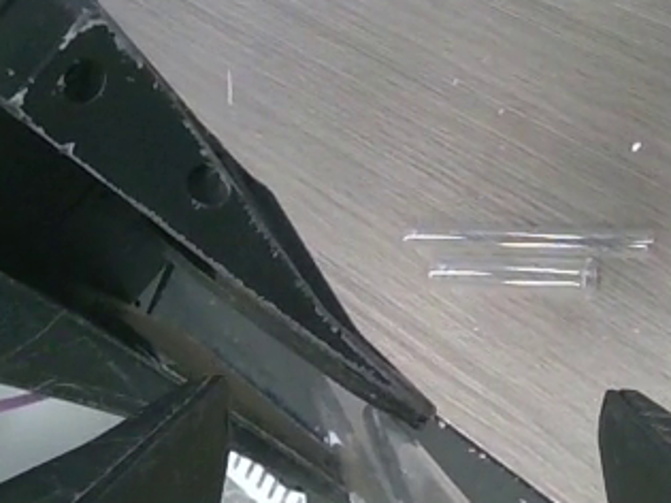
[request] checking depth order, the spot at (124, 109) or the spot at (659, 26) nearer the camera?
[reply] The spot at (124, 109) sits closer.
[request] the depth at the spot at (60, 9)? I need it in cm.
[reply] 13.5 centimeters.
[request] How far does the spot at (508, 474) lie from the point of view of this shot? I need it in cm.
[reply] Looks like 46.6 centimeters.
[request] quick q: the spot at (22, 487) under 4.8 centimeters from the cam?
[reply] no
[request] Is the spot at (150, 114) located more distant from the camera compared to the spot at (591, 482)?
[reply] no
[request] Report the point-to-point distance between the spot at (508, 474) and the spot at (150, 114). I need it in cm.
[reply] Roughly 37.3 centimeters in a straight line.
